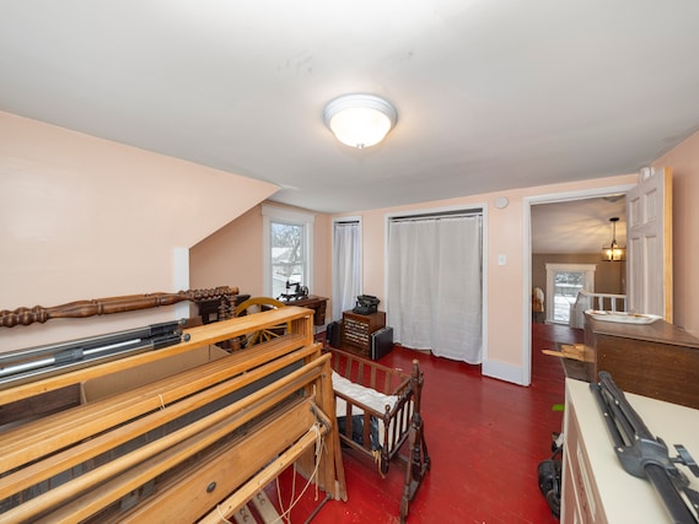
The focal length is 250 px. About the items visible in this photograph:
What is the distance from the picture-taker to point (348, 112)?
1.14m

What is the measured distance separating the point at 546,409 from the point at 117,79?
11.7 ft

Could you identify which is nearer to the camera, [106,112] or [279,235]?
[106,112]

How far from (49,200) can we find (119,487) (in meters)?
1.54

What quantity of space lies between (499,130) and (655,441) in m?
1.43

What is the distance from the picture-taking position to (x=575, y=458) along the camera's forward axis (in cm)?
85

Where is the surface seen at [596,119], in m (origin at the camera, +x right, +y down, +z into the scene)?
(1.28, -0.74, 1.30)

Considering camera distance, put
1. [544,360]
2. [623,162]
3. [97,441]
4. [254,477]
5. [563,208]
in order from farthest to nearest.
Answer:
1. [563,208]
2. [544,360]
3. [623,162]
4. [254,477]
5. [97,441]

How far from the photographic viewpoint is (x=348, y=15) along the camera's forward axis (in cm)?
74

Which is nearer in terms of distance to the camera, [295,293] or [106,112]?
[106,112]

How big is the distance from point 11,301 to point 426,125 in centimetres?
233

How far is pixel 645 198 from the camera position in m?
1.68

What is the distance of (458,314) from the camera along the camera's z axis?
3.19 meters

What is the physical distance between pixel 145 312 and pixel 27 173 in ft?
3.06

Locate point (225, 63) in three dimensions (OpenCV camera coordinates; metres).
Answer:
(-0.46, -0.74, 0.93)

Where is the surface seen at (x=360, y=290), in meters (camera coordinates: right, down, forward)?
(0.17, 0.44, 3.95)

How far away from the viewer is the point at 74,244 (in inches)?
57.2

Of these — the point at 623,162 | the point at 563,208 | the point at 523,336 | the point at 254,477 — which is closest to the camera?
the point at 254,477

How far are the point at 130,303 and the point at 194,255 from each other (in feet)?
3.22

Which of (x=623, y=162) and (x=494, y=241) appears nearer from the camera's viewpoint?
(x=623, y=162)

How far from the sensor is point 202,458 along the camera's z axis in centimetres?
92

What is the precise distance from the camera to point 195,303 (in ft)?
7.05

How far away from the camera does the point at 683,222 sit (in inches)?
60.1
